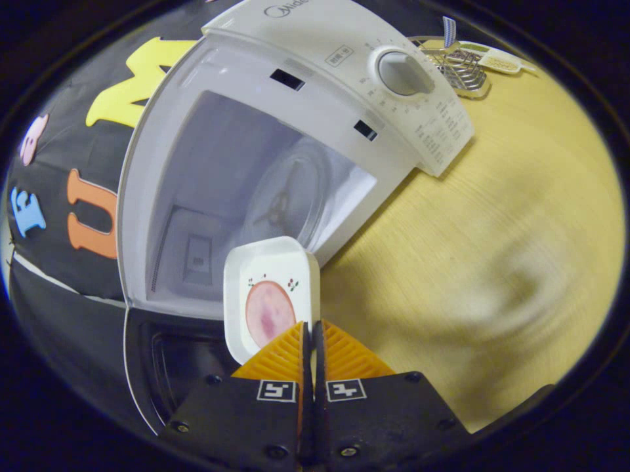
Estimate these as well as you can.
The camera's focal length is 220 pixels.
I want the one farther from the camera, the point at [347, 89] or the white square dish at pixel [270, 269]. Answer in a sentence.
Of the point at [347, 89] and the white square dish at pixel [270, 269], the more remote from the camera is the white square dish at pixel [270, 269].
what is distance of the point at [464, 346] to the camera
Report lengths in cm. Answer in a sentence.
By my estimate, the point at [464, 346] is 11.8 cm from the camera.
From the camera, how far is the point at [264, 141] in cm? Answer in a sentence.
The point at [264, 141] lies at roughly 37.1 cm from the camera.
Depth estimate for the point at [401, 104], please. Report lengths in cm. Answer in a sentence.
By my estimate, the point at [401, 104] is 10.0 cm from the camera.
